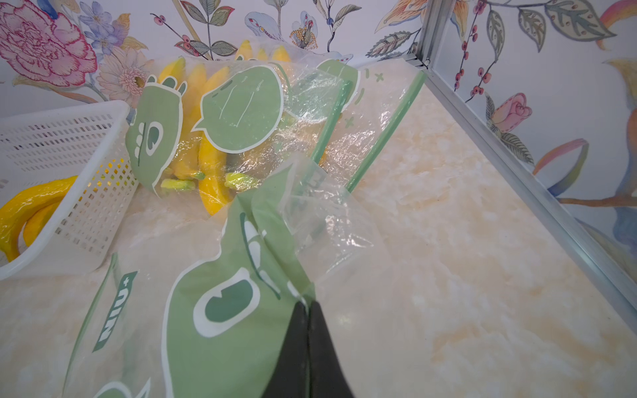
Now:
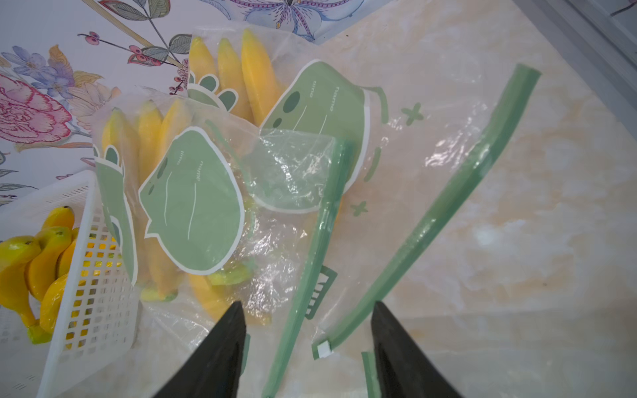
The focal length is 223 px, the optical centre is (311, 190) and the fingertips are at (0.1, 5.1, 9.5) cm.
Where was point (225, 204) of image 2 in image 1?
[272, 104]
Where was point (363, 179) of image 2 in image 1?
[354, 103]
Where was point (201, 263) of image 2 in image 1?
[242, 143]
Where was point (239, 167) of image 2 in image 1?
[285, 88]
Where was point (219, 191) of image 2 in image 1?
[271, 97]
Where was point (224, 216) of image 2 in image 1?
[269, 112]
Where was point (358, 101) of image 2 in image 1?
[354, 68]
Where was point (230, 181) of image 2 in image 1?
[279, 92]
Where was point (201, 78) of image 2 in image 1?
[248, 59]
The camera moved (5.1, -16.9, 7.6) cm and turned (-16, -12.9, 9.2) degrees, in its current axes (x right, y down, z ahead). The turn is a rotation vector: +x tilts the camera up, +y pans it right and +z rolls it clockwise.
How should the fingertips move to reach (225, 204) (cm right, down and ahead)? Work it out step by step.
Match in image 1: (272, 104)
Lens distortion: small
Without the rotation = (272, 104) rotated by (16, 12.9, -9.2) degrees = (300, 29)
Parallax in y = 29 - 204 = -175 px
Pixels from centre = 29 - 190 = -161 px
Depth = (focal length * move down - pixels from centre * move ahead) / parallax = (223 * (-16.9) - (-161) * 7.6) / (-175) = (-3768.7 - (-1223.6)) / (-175) = -2545.1 / (-175) = 14.5 cm
Right of the camera = (x - centre x) * depth / focal length = (225 - 311) * 14.5 / 223 = -5.6 cm
Down from the camera = (y - centre y) * depth / focal length = (204 - 190) * 14.5 / 223 = 0.9 cm
Offset = (right, down, depth) - fingertips = (-5.6, 0.9, 14.5) - (0.1, 5.1, 9.5) = (-5.7, -4.2, 5.0) cm
Between the fingers? no
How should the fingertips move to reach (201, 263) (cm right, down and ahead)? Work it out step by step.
Match in image 1: (242, 143)
Lens distortion: small
Without the rotation = (242, 143) rotated by (16, 12.9, -9.2) degrees = (278, 85)
Parallax in y = 85 - 263 = -178 px
Pixels from centre = 85 - 190 = -105 px
Depth = (focal length * move down - pixels from centre * move ahead) / parallax = (223 * (-16.9) - (-105) * 7.6) / (-178) = (-3768.7 - (-798)) / (-178) = -2970.7 / (-178) = 16.7 cm
Right of the camera ~ -8.2 cm
Down from the camera ~ 5.1 cm
Offset = (right, down, depth) - fingertips = (-8.2, 5.1, 16.7) - (0.1, 5.1, 9.5) = (-8.3, 0.0, 7.2) cm
Between the fingers? no
